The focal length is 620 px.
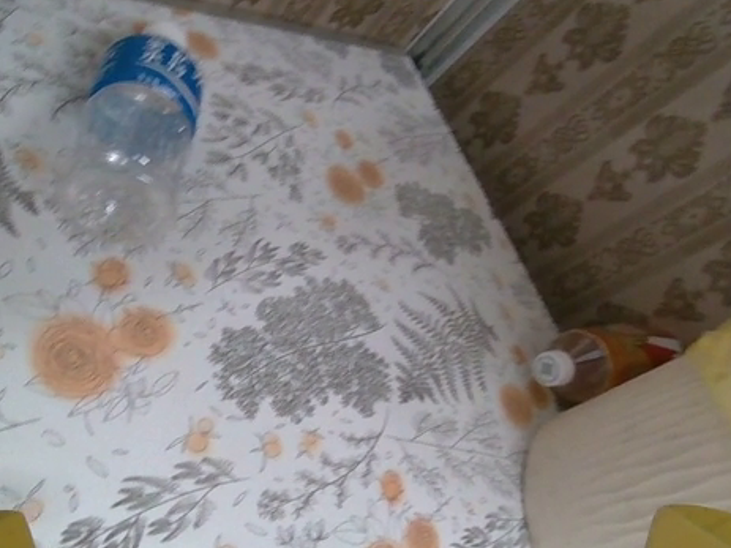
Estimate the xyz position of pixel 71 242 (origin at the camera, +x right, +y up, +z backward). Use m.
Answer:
(-0.164, 0.018, -0.335)

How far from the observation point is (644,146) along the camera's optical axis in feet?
2.12

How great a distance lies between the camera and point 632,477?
1.363ft

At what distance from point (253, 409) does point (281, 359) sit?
44 mm

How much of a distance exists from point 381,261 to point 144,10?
0.27 metres

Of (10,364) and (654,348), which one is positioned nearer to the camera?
(10,364)

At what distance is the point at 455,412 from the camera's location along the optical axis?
0.48 metres

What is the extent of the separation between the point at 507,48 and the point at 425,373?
0.44 m

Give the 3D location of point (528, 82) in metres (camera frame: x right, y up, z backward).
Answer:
(0.183, 0.215, -0.721)

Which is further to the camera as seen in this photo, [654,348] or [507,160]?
[507,160]

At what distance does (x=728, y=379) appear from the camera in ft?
1.26

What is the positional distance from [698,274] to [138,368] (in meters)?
0.54

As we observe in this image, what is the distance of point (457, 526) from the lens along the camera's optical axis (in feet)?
1.37

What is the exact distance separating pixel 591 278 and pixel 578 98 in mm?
195

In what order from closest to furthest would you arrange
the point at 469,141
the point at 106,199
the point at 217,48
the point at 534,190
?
the point at 106,199, the point at 217,48, the point at 534,190, the point at 469,141

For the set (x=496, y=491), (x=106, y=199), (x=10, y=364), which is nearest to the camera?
(x=10, y=364)

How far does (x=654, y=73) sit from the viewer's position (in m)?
0.63

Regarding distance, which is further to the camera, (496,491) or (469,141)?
(469,141)

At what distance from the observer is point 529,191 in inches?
28.84

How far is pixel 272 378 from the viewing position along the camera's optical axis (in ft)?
1.25

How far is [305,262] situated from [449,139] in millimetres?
311

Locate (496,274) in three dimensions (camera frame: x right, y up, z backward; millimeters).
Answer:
(128, -1, -618)

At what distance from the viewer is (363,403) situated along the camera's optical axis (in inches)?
16.48
